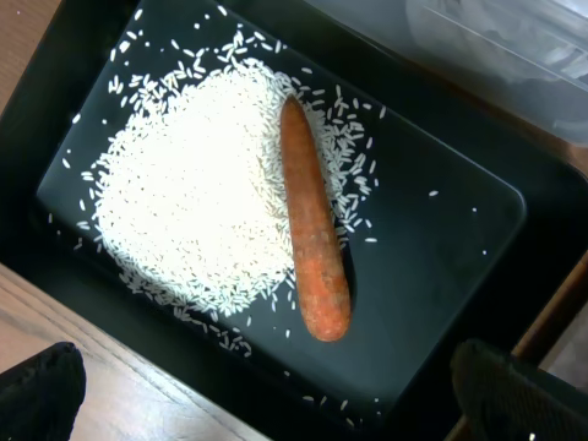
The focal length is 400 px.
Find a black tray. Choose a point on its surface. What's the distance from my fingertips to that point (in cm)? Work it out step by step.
Where the fingertips would meet: at (261, 362), depth ≈ 9.5 cm
Black tray: at (459, 275), depth ≈ 22.2 cm
Forward = object depth − fingertip depth = 22.2 − 9.5 = 12.7 cm
Right of the fingertips ≈ 11.0 cm
Down from the fingertips ≈ -0.4 cm
Straight-line distance = √(forward² + right² + down²) = √(12.7² + 11.0² + (-0.4)²) = 16.8 cm
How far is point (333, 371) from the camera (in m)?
0.232
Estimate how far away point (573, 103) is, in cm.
18.0
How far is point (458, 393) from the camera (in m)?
0.095
